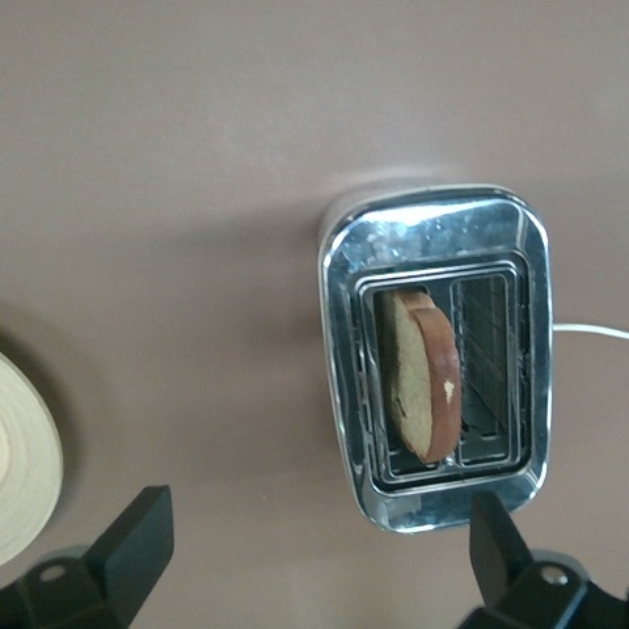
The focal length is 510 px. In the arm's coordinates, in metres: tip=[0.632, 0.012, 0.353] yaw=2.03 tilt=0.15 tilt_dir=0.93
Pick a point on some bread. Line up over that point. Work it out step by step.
Bread: pixel (419, 374)
Going straight down, the gripper lands at: (323, 341)
Error right in the image: about 0.057 m
Error up in the image: about -0.010 m
Image right, in the arm's axes = (cos(yaw), sin(yaw)) = (cos(2.03), sin(2.03)) = (-0.443, 0.896)
Image up, in the arm's axes = (-sin(yaw), cos(yaw)) = (-0.896, -0.443)
Move = error right * image right + error up * image up = 0.057 * (-0.443, 0.896) + (-0.010) * (-0.896, -0.443) = (-0.016, 0.056) m
Target = tip + move = (0.632, 0.012) + (-0.016, 0.056) = (0.616, 0.068) m
Length of the move = sqrt((-0.016)^2 + 0.056^2) = 0.058 m
Lined up to begin with (within 0.02 m)? 0.058 >= 0.02, so no
